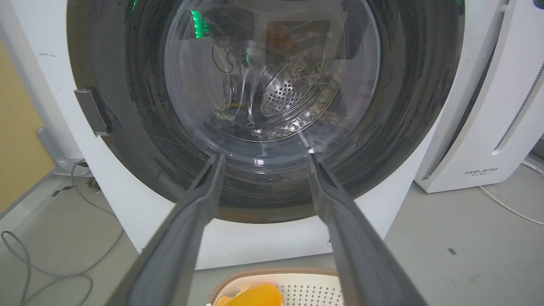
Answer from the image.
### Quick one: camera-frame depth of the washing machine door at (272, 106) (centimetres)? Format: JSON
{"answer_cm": 35.2}

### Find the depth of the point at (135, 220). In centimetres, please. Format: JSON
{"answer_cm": 39.5}

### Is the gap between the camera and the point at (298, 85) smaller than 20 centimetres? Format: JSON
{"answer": false}

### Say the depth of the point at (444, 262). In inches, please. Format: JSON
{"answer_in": 21.1}

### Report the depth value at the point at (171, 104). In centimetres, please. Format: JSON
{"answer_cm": 30.5}

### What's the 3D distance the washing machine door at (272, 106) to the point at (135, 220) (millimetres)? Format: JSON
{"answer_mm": 338}

